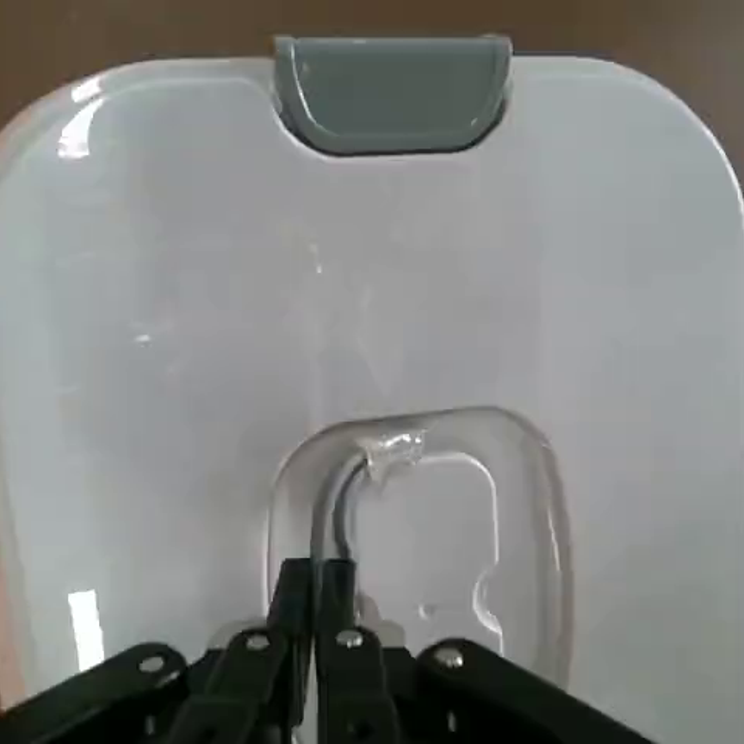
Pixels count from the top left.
Looking at this picture, how long is the grey clip in cm? Answer in a sentence.
Judging from the image, the grey clip is about 6.4 centimeters long.
